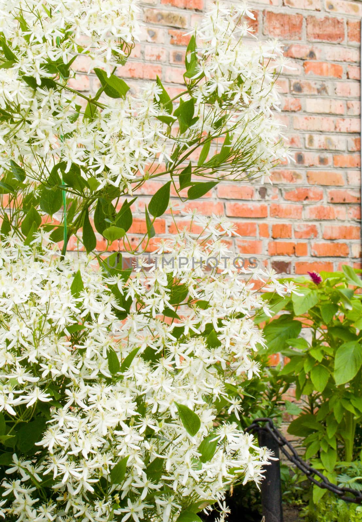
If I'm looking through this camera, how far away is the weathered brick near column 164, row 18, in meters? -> 3.660 meters.
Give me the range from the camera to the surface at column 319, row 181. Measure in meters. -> 3.955 meters.
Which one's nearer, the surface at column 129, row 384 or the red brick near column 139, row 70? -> The surface at column 129, row 384.
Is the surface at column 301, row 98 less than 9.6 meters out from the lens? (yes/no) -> Yes.
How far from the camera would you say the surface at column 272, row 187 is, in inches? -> 152.0 inches.
